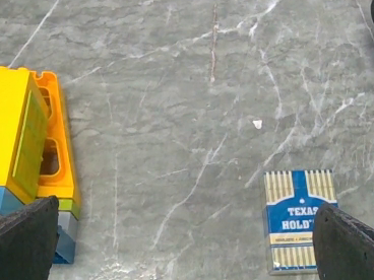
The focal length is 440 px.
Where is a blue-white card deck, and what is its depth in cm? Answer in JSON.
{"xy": [299, 236], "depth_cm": 38.0}
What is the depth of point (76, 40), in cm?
47.0
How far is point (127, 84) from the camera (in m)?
0.453
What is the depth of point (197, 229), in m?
0.398
